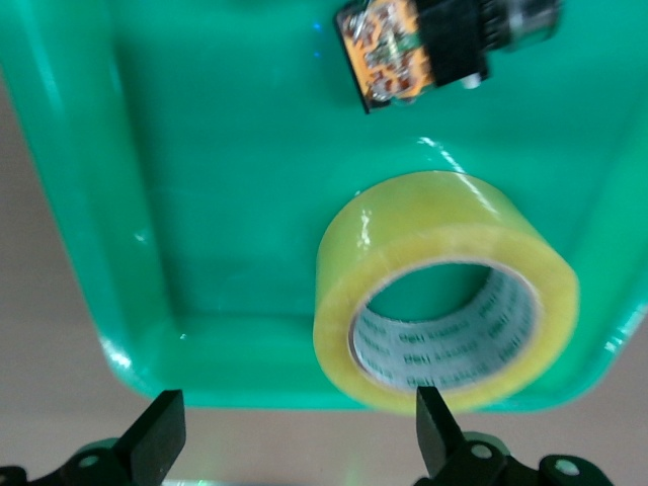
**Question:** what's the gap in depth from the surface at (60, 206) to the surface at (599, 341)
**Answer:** 2.0 inches.

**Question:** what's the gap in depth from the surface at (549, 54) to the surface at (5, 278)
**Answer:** 2.3 inches.

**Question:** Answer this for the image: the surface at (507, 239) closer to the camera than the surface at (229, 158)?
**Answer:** Yes.

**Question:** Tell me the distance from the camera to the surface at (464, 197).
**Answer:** 6.2 inches.

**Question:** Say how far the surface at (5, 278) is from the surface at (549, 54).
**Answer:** 10.8 inches.

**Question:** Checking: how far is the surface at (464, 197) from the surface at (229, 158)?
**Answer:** 3.9 inches.

